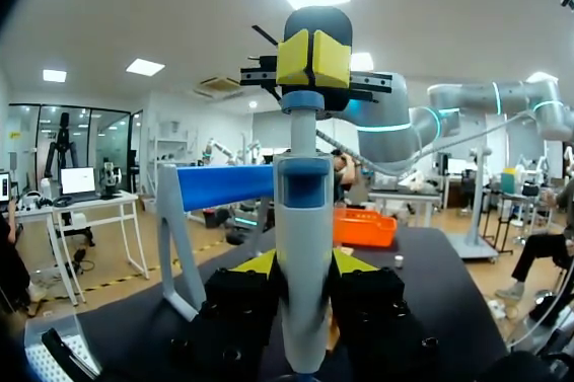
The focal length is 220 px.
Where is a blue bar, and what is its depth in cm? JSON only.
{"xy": [209, 185], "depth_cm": 32.9}
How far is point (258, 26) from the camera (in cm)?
209.7
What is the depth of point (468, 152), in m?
4.37
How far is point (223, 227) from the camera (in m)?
3.10
